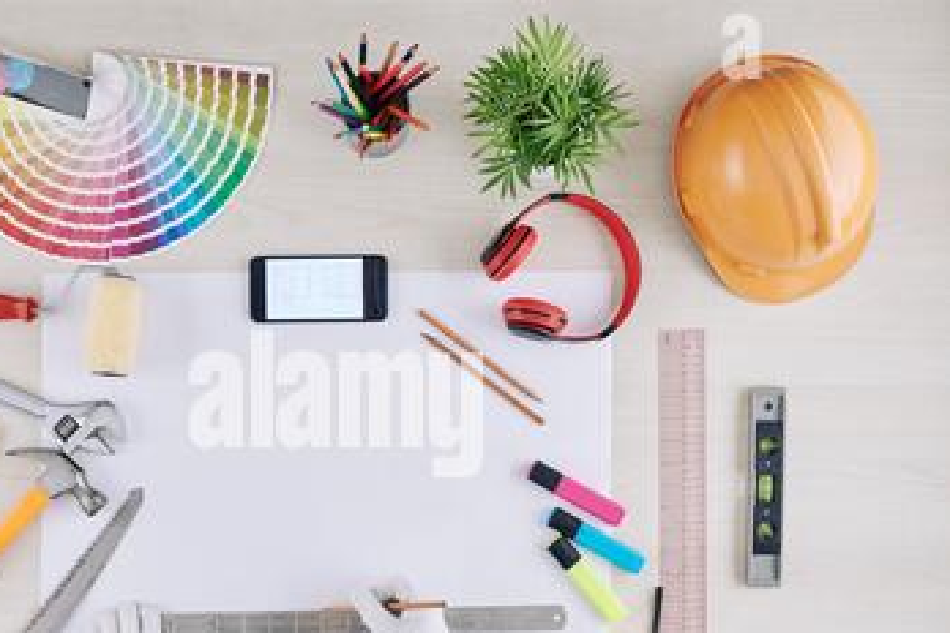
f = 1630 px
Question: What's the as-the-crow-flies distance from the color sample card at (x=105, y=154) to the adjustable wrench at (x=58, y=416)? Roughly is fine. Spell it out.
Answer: One foot.

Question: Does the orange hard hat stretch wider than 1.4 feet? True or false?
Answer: False.

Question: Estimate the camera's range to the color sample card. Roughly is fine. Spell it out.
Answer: Six feet.

